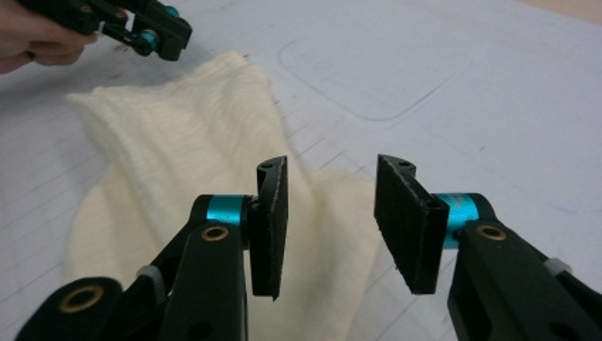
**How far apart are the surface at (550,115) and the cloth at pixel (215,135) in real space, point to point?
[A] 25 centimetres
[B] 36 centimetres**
[A]

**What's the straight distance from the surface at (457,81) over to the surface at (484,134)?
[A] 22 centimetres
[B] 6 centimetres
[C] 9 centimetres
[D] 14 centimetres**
[B]

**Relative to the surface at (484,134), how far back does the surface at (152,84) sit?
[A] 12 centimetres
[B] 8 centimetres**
[B]

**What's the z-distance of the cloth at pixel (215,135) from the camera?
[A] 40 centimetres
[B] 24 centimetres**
[B]

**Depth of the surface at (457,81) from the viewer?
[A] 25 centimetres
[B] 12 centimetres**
[A]

